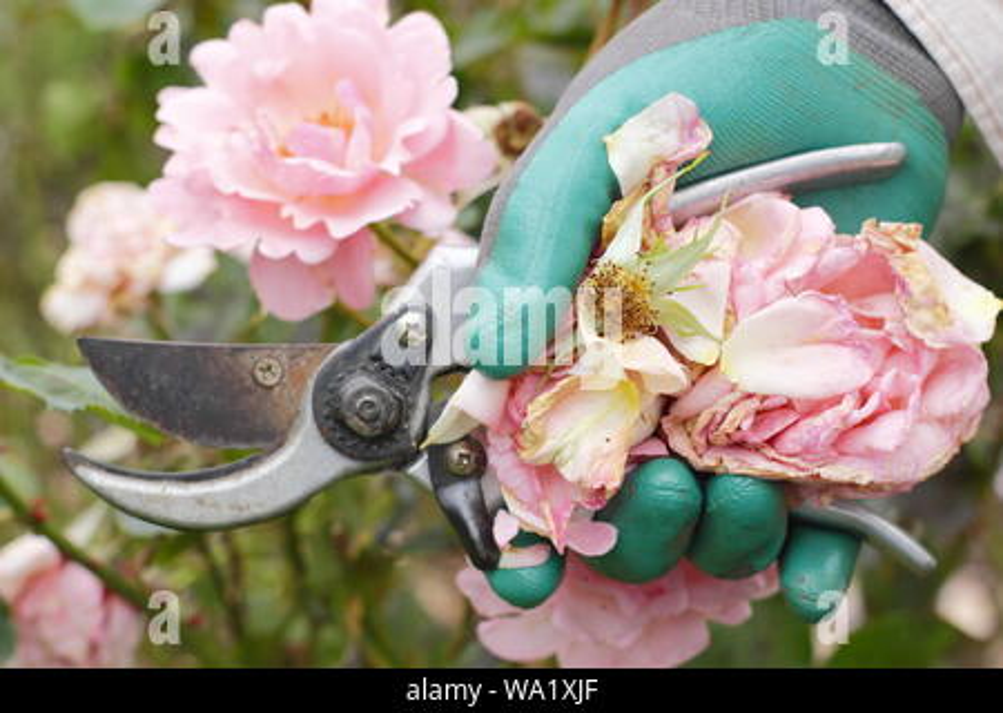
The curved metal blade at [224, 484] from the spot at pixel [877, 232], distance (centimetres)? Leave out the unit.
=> 16.1
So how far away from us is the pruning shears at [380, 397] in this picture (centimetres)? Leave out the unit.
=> 53.8
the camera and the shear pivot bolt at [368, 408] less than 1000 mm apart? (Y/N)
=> Y.
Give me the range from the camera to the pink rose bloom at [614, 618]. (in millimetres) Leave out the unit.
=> 578
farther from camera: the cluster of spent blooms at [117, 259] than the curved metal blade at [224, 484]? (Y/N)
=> Y.
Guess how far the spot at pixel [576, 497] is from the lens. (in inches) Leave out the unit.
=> 20.7
